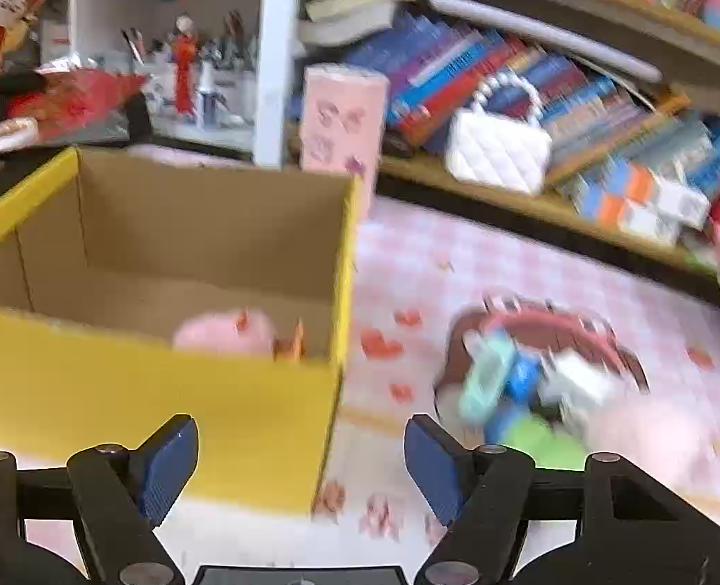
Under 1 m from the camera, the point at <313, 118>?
yes
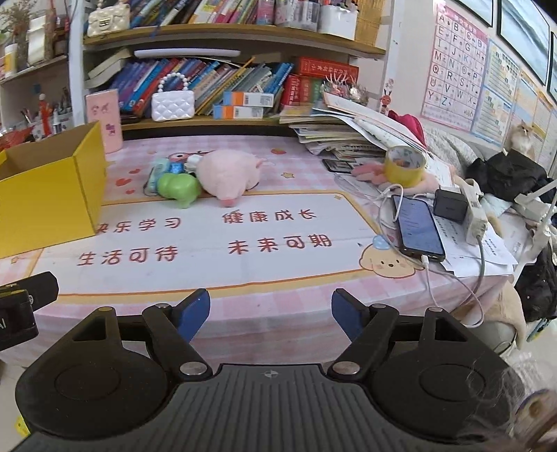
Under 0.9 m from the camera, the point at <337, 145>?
yes
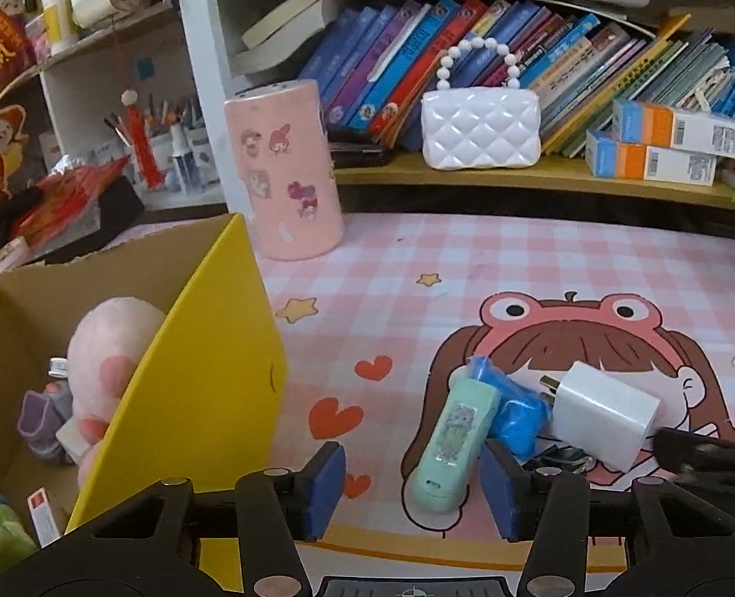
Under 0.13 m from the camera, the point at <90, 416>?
no
